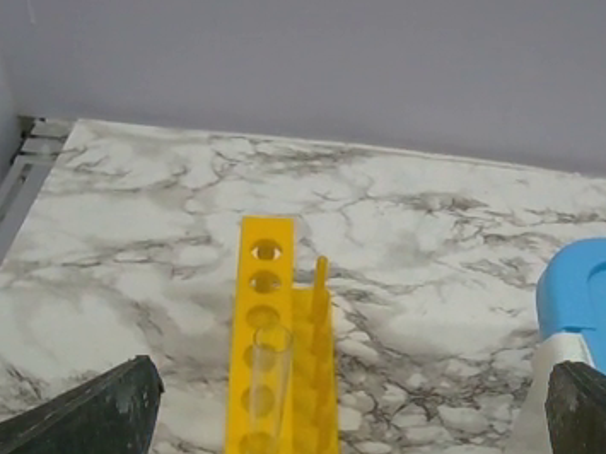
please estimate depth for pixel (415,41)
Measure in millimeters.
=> Pixel (415,41) sits about 678 mm away.
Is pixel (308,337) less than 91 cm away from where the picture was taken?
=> yes
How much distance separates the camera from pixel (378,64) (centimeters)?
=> Depth: 69.7 cm.
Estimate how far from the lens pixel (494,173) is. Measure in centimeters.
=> It's about 73.7 cm away.
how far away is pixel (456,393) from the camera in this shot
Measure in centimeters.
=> 51.2 cm.
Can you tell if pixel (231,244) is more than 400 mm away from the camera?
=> yes
